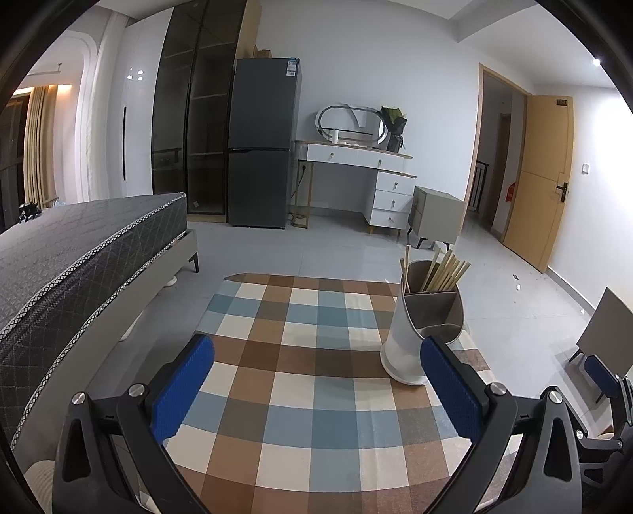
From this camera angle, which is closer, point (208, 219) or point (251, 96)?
point (251, 96)

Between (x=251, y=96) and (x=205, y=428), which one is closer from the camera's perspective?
(x=205, y=428)

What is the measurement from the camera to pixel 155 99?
56.18 inches

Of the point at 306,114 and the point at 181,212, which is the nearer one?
the point at 181,212

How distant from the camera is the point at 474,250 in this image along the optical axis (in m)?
2.10

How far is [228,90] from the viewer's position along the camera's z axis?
146.8 centimetres

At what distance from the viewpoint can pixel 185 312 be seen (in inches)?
37.95

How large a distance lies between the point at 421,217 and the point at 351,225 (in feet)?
2.26

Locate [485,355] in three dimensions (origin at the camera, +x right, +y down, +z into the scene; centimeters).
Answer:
(76.9, 38.6, 86.1)

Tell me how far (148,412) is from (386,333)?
1.551 feet

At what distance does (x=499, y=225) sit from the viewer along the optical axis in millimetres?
2694

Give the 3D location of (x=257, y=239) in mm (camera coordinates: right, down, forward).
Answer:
(-428, -225, 1758)

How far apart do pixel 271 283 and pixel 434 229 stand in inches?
64.55

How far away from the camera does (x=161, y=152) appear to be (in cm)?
168.6

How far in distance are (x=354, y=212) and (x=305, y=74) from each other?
1495mm

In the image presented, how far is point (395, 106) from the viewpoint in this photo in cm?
184.4

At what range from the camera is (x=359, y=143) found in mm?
2031
